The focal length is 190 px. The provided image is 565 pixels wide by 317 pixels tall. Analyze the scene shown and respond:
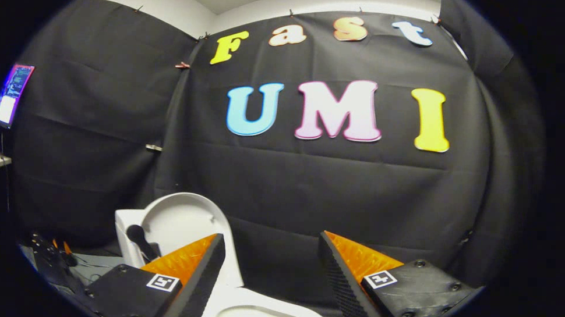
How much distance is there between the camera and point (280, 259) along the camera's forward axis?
28.81 inches

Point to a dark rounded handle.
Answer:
(140, 240)

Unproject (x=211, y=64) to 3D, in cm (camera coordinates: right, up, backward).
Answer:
(-51.7, 81.2, -119.3)

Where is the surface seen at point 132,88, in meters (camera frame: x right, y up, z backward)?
(-0.952, 0.526, -0.860)

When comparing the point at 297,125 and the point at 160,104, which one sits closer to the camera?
the point at 297,125

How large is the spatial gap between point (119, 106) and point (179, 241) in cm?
101.1

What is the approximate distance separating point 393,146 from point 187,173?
1096mm

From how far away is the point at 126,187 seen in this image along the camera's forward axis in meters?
0.871

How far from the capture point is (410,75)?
64.7cm

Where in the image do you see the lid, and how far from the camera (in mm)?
(182, 222), 448 mm

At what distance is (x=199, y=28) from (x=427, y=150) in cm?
213.3

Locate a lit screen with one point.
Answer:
[14,93]

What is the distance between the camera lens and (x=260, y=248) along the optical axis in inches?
30.56

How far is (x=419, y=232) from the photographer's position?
1.779ft

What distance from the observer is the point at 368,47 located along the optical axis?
0.751 m

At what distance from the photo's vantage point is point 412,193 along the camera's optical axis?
58.9 cm

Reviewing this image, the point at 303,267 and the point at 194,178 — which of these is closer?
the point at 303,267

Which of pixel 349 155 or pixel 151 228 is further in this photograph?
pixel 349 155

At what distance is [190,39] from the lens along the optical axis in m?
1.254

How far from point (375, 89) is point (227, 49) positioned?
1.108 meters
